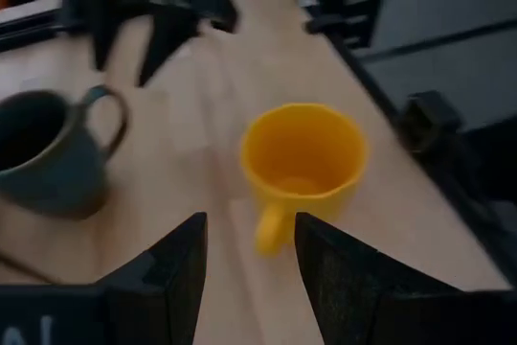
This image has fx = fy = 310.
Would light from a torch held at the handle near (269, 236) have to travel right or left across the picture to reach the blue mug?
left
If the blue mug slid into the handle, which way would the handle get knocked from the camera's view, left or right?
right
